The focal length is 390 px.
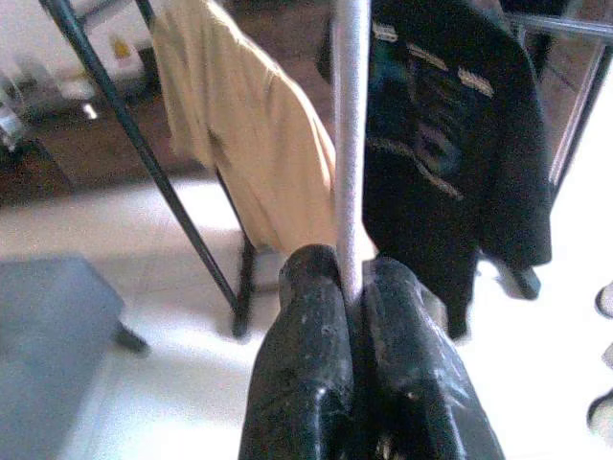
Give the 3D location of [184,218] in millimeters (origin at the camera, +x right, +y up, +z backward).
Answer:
(-250, 25, -772)

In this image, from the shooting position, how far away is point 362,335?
72 mm

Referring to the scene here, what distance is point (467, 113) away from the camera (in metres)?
0.492

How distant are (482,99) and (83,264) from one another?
82.1 cm

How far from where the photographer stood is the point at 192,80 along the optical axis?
0.567 m

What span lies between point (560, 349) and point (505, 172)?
57.4 cm

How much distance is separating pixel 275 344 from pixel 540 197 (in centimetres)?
47.8

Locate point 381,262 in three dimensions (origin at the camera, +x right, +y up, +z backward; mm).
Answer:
(15, -7, -83)

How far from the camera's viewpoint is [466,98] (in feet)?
1.585

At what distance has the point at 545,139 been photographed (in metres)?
0.422

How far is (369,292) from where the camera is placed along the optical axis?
0.075m

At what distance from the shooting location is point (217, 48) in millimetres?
490

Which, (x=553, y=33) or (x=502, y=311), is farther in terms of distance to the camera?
(x=502, y=311)

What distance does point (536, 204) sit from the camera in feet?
1.513

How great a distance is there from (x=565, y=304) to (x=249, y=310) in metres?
0.766

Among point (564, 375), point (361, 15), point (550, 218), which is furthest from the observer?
point (564, 375)

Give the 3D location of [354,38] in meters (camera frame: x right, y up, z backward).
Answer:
(0.007, 0.032, -0.066)

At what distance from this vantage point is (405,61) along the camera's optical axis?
1.813 feet

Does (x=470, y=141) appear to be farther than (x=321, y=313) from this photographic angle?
Yes

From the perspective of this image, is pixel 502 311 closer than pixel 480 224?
No

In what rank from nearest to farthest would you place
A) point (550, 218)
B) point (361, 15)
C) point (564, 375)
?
point (361, 15), point (550, 218), point (564, 375)

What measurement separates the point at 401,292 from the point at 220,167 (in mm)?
640

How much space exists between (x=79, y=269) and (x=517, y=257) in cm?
82.9
